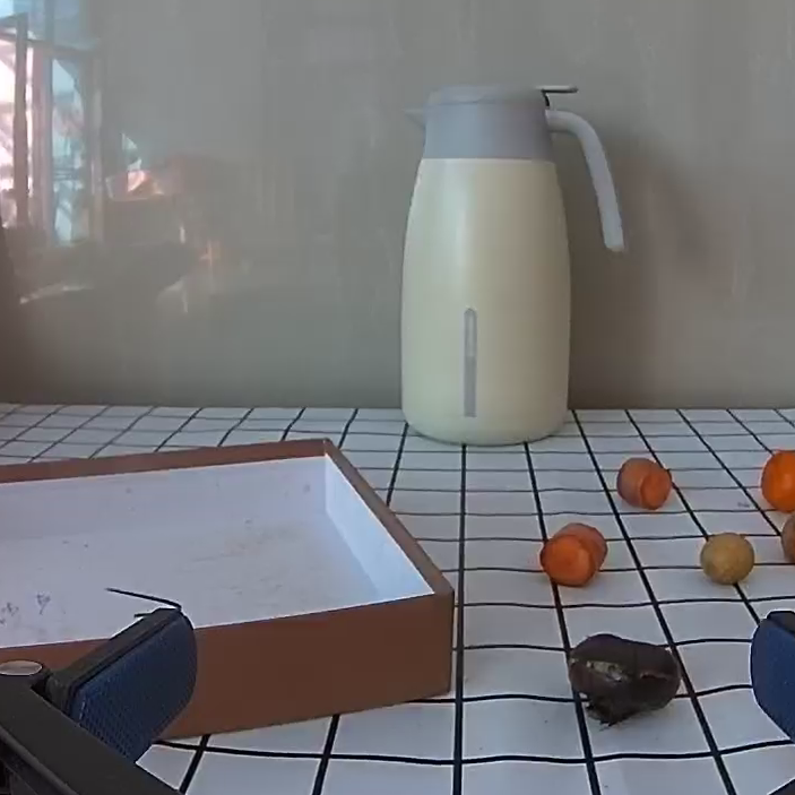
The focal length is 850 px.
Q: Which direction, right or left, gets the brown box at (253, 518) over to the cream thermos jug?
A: Right.
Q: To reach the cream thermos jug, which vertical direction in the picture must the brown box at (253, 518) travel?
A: Up.
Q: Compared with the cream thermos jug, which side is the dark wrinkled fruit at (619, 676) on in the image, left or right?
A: Right.
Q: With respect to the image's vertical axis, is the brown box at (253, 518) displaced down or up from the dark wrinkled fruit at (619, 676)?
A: Up.
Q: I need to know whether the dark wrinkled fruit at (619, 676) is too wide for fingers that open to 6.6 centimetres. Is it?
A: No.
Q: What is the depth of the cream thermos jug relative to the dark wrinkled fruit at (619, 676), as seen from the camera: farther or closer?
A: Farther.
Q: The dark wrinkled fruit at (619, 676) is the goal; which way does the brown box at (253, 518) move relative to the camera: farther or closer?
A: Closer.
